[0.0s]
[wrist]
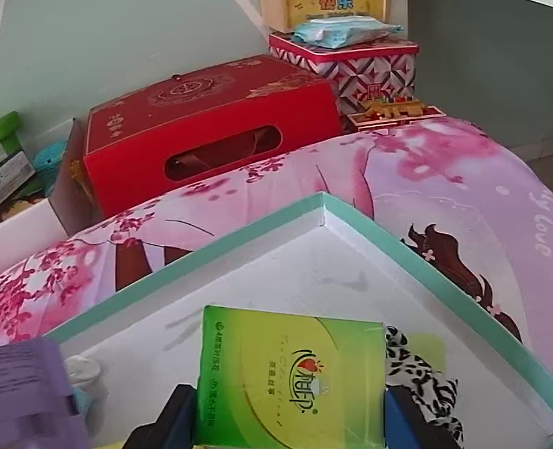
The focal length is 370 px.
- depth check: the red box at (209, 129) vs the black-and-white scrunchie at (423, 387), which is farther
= red box
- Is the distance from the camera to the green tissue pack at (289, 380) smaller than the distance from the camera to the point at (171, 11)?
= Yes.
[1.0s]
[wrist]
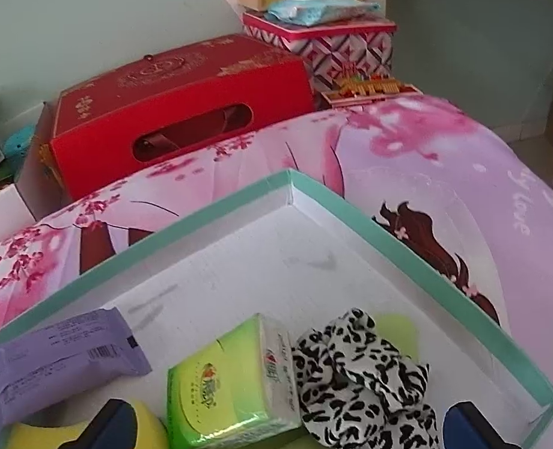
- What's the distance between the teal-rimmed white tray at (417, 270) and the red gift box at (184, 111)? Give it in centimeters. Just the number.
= 34.1
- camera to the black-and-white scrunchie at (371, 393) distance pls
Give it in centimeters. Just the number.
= 13.0
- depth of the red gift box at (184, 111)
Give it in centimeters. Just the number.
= 42.8
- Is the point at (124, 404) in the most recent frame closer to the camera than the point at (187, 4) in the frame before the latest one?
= Yes.
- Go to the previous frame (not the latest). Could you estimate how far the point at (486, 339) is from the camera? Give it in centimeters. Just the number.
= 17.7
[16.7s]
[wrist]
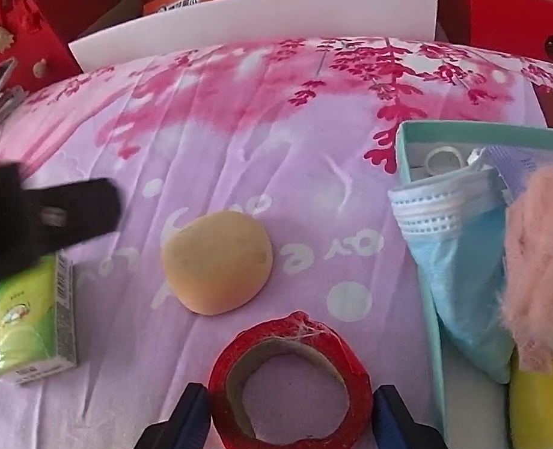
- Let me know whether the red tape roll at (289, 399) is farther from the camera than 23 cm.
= No.
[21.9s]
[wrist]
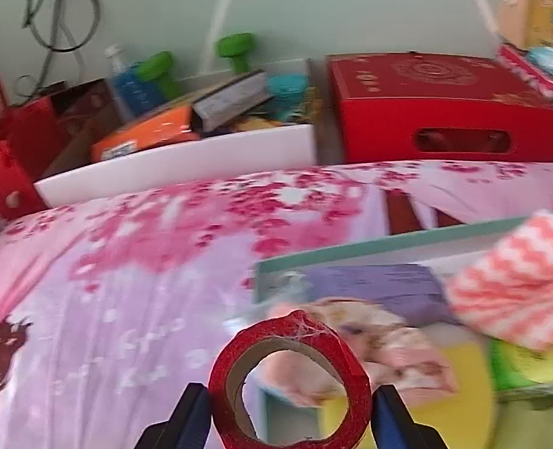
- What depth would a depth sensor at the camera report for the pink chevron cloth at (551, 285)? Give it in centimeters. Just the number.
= 17.5
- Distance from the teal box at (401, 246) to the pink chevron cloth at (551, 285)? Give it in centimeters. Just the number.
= 12.4
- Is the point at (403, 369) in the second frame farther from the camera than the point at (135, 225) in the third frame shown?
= No.
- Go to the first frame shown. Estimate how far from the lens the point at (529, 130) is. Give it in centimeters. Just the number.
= 109.6
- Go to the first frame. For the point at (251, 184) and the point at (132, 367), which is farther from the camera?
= point at (251, 184)
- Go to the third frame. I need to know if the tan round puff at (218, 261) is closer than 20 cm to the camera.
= Yes.
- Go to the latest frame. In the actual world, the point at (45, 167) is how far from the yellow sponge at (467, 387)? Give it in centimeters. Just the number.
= 61.8
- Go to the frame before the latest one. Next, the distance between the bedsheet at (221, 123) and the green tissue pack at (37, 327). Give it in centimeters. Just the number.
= 16.6
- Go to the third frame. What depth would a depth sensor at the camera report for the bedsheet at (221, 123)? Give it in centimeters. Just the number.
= 23.9
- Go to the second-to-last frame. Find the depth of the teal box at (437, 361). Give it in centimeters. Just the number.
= 10.0
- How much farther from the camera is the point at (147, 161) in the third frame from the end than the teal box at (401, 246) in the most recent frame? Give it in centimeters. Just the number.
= 14.6
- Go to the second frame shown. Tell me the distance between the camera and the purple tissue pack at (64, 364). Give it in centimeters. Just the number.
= 17.0
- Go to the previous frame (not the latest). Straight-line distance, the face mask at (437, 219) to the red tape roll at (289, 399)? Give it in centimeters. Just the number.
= 8.5
